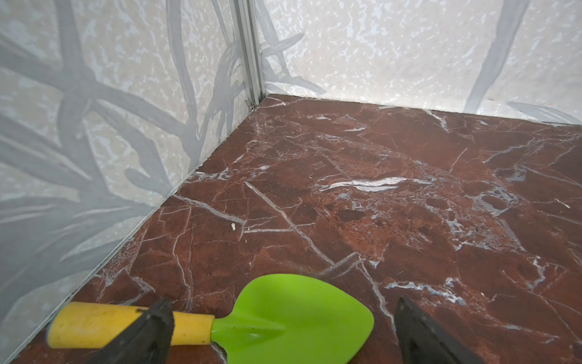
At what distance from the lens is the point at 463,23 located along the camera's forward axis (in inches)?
12.65

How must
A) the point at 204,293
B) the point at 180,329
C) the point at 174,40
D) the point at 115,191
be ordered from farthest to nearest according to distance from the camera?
the point at 174,40 > the point at 115,191 > the point at 204,293 > the point at 180,329

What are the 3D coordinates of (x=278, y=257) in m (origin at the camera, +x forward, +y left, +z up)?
(0.205, 0.012, -0.065)

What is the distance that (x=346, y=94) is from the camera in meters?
0.438

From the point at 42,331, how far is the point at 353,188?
30.3 cm

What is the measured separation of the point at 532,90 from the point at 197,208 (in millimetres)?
489

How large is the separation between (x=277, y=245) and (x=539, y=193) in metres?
0.270

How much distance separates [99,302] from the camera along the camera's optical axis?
18.6 cm

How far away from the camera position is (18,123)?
18.6 centimetres

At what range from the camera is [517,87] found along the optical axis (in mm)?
342

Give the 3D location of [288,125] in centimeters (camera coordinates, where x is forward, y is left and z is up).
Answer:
(36.3, 0.5, 8.5)

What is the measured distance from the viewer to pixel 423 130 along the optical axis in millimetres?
326

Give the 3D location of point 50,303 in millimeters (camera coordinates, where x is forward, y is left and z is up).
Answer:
(228, 254, -120)

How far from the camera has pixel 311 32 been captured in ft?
1.292

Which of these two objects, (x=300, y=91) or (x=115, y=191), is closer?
(x=115, y=191)

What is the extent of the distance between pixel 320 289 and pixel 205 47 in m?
0.370

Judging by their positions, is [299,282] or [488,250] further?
[488,250]

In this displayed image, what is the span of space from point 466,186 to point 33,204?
17.14 inches

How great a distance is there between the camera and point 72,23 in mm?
207

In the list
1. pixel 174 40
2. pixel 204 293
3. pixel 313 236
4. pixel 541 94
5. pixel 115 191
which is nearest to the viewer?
pixel 204 293

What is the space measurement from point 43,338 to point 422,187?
1.201 feet

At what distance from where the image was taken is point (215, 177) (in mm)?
288
